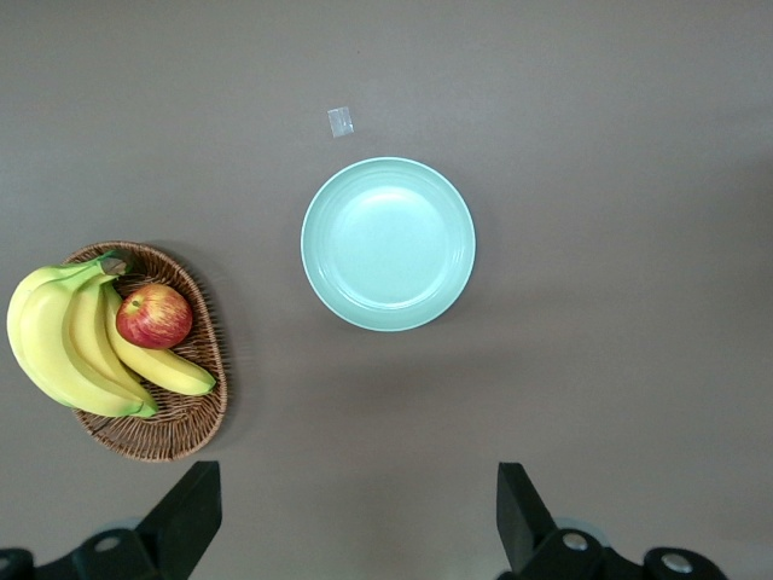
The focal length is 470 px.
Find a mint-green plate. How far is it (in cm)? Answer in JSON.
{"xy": [388, 236], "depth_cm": 54.7}
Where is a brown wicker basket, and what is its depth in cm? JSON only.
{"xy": [186, 422], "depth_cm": 59.5}
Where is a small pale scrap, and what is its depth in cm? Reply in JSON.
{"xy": [339, 117], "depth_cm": 52.8}
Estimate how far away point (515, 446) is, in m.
0.592
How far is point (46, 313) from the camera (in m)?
0.470
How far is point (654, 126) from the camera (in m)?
0.514
